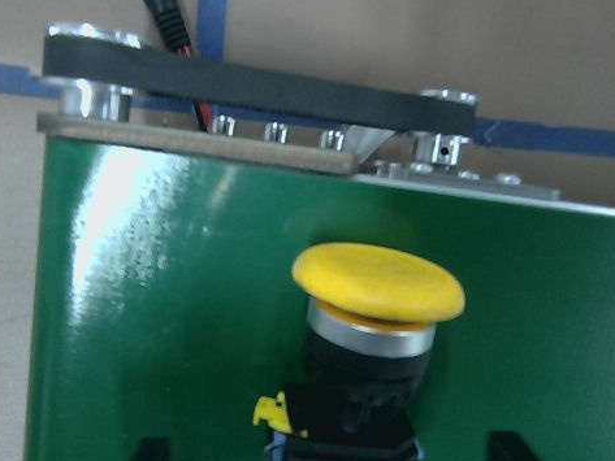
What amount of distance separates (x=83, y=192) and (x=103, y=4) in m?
0.094

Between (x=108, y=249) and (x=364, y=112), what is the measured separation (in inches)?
3.11

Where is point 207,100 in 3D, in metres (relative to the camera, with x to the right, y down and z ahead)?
(-0.026, -0.034, 0.155)

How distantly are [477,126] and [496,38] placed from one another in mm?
32

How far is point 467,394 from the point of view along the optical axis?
0.166m

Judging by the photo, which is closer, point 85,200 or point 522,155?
point 85,200

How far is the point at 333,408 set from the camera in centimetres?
14.8

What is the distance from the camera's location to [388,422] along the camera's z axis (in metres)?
0.147

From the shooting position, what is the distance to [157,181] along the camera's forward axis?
0.486 feet

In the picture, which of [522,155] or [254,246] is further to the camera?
[522,155]

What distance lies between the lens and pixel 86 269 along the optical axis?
0.150m

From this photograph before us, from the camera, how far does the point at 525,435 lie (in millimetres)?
170

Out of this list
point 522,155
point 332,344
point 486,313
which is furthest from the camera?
point 522,155

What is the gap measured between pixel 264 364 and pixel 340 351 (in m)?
0.027

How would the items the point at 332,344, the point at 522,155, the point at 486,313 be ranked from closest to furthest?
the point at 332,344
the point at 486,313
the point at 522,155

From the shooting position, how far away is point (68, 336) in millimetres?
152

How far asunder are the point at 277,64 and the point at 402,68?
4.6 cm

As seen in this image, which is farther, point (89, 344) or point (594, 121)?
point (594, 121)

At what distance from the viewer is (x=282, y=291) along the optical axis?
15.6 centimetres

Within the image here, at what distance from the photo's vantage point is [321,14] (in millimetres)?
217

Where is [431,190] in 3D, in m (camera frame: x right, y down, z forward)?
(0.031, -0.010, 0.156)

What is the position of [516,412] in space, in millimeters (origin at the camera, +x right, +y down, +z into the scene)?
(58, 50, 168)

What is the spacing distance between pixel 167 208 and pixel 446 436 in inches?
3.85
